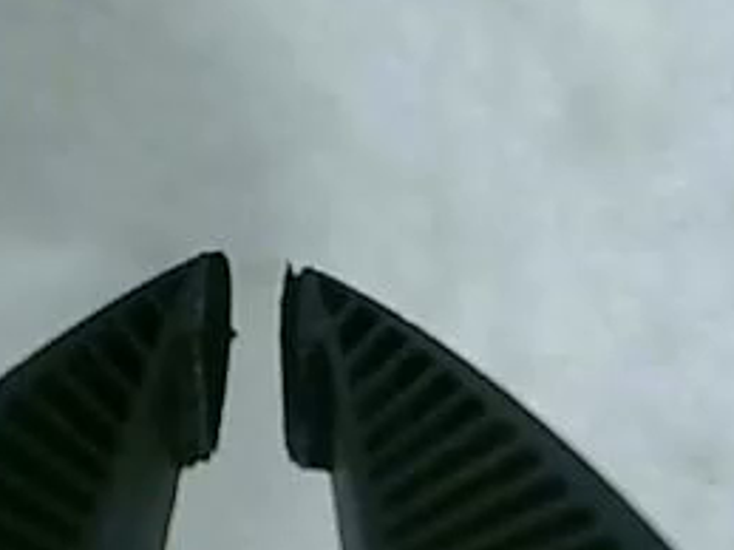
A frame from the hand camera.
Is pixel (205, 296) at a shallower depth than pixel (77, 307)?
yes
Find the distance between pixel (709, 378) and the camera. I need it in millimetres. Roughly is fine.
Its depth is about 152 mm.
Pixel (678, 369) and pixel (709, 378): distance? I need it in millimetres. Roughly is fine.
Just about 4 mm.
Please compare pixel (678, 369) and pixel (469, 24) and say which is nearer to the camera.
That would be pixel (469, 24).
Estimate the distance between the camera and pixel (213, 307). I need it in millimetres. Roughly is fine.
That's 126 mm.
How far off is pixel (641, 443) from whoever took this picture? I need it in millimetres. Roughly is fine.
Roughly 156 mm from the viewpoint.
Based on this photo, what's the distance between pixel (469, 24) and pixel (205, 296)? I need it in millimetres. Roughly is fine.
Approximately 38 mm.
